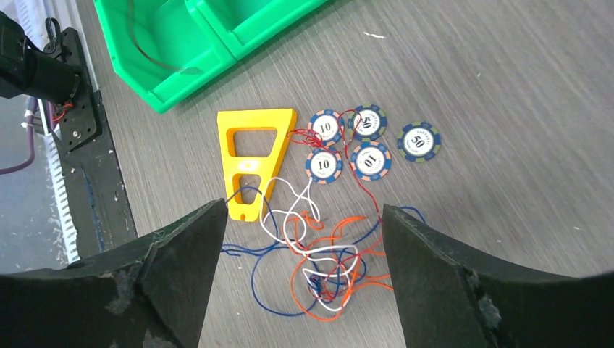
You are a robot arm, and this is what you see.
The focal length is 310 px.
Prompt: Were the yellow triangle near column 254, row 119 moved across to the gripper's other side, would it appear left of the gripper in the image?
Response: No.

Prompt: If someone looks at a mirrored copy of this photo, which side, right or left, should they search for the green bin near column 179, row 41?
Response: Right.

